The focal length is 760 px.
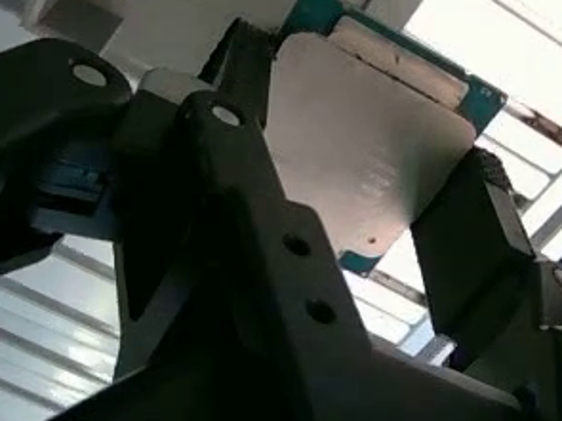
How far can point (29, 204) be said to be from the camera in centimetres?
10.4

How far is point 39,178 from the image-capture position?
0.103 metres

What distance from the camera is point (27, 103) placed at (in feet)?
0.317

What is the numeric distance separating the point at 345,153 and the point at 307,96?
15 millimetres

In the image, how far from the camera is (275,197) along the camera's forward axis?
9.6cm

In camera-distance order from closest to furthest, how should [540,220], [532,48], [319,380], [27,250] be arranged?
[319,380] < [27,250] < [532,48] < [540,220]

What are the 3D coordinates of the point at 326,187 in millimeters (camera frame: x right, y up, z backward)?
(9, 5, -154)

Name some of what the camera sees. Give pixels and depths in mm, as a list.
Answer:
- cpu (359,136): 147 mm

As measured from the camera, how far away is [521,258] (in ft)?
0.423

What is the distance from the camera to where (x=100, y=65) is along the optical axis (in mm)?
112

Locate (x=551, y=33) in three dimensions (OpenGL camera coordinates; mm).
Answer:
(121, 79, -328)

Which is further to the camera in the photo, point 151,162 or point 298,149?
point 298,149

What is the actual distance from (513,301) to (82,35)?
0.775ft

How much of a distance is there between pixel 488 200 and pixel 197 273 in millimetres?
67

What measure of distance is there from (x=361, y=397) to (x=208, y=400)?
0.015 metres

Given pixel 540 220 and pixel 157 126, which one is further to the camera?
pixel 540 220

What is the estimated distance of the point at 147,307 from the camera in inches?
4.07

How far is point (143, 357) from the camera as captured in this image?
0.101 meters
